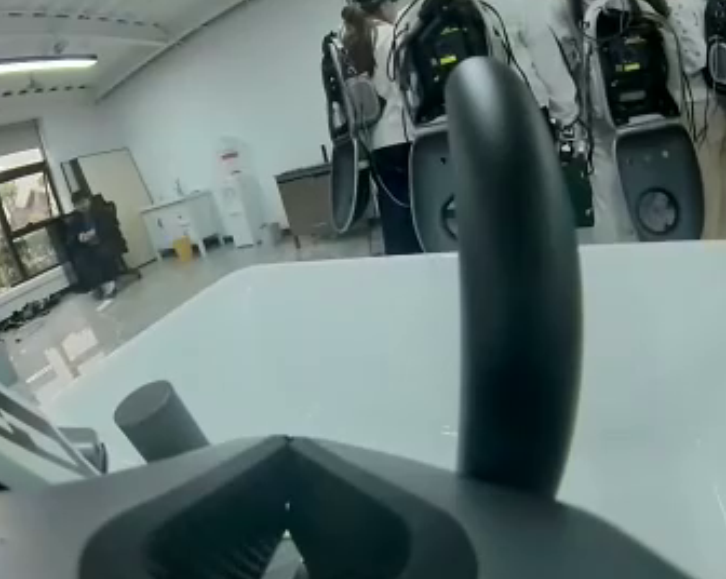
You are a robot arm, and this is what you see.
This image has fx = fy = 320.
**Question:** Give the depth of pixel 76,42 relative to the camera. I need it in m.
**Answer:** About 1.91 m

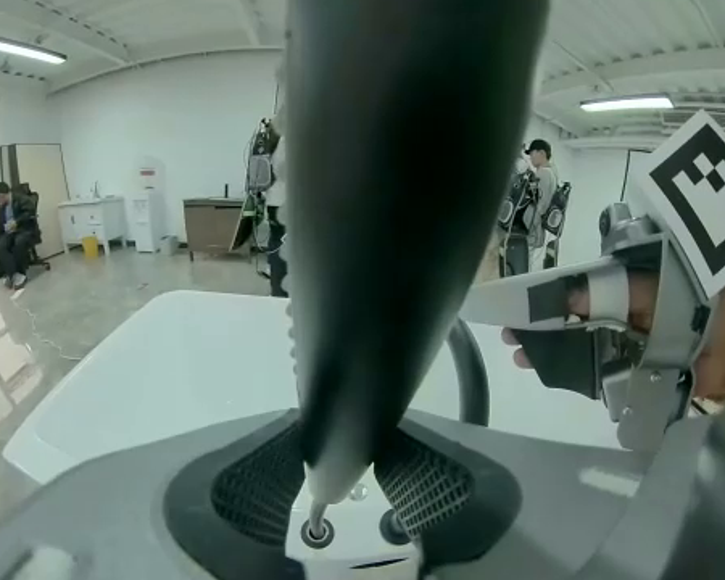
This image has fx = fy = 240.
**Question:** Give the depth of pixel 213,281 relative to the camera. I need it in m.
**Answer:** About 2.04 m

